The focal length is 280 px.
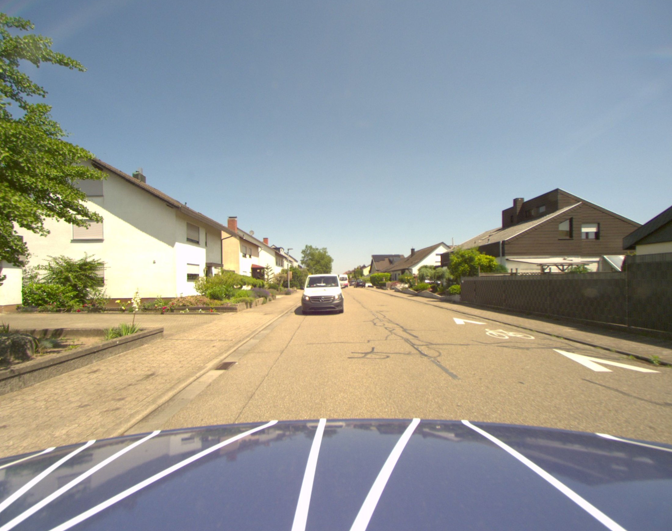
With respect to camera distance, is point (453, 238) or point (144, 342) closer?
point (144, 342)

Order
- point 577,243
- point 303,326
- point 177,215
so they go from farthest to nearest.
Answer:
point 577,243, point 177,215, point 303,326

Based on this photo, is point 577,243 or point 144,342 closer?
point 144,342

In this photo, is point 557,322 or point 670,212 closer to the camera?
point 557,322

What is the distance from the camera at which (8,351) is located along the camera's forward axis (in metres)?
4.78

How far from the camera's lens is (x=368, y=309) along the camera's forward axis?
45.0 feet

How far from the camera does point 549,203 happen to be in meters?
22.8

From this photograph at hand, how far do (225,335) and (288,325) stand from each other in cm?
250

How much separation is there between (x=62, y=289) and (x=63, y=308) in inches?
37.5

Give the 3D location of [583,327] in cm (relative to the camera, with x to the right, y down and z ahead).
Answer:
(702, 180, 816)

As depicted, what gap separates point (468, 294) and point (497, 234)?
36.6 feet

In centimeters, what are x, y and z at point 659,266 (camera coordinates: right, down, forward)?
(748, 5, 681)

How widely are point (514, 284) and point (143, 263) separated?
64.9ft

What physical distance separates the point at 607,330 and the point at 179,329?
1278 centimetres

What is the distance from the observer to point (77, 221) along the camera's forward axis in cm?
522

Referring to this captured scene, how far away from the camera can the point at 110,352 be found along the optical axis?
17.3 feet

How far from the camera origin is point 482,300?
14.0 m

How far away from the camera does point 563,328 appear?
810cm

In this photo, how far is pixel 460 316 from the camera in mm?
11023

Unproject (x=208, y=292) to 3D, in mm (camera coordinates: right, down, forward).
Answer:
(-7771, 1646, 16251)

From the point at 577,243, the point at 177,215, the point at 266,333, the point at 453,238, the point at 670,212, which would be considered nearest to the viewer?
the point at 266,333

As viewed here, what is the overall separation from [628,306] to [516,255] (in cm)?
1408

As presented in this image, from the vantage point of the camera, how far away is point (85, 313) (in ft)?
40.8
